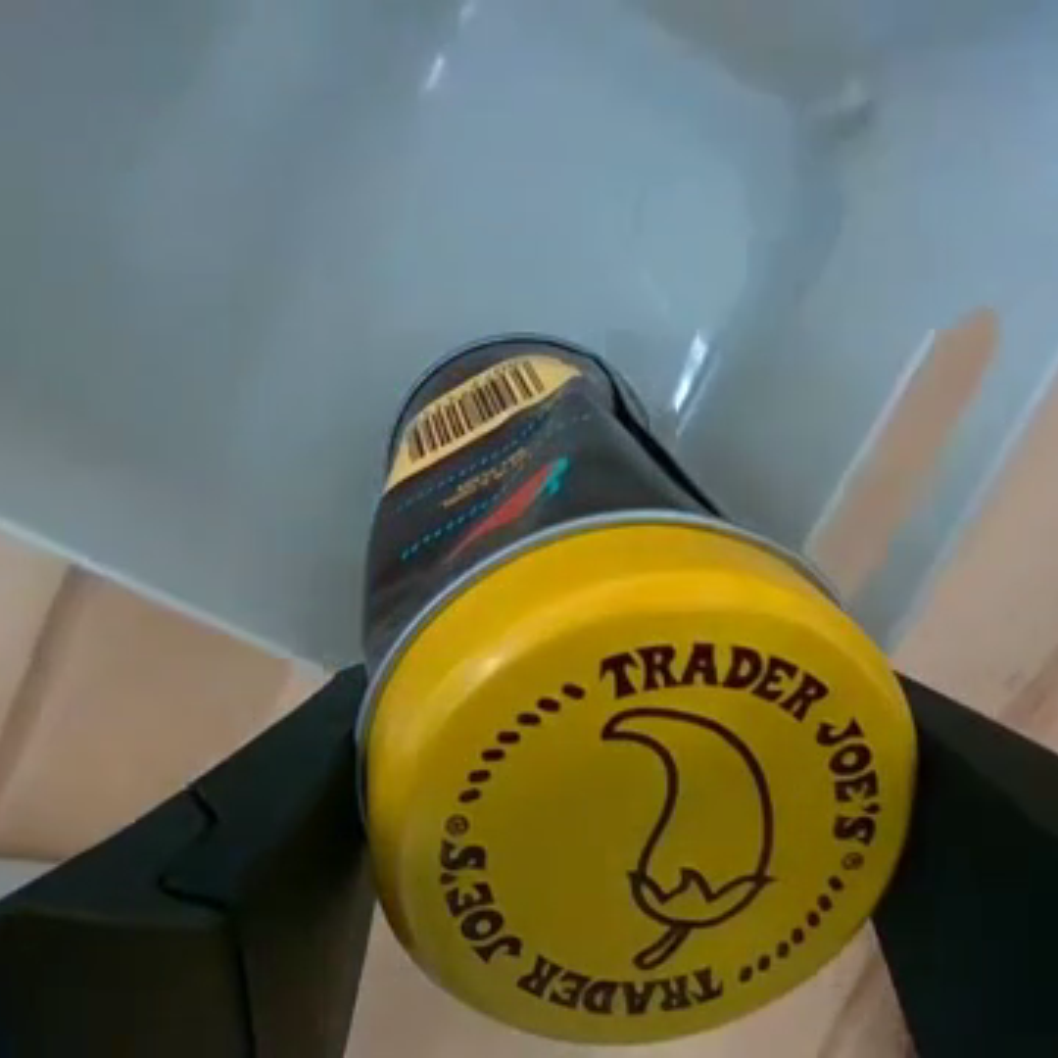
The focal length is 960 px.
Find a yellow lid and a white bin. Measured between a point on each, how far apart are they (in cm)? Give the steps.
Yellow lid: pixel (645, 736), depth: about 7.3 cm
White bin: pixel (72, 245), depth: about 18.0 cm
Gap across the image: about 11.8 cm
Depth gap = 18.0 - 7.3 = 10.7 cm
Distance = sqrt(gap across the image^2 + depth gap^2) = sqrt(11.8^2 + 10.7^2) = 15.9 cm
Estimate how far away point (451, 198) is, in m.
0.187
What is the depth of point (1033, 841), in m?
0.066
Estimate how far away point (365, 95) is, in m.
0.180
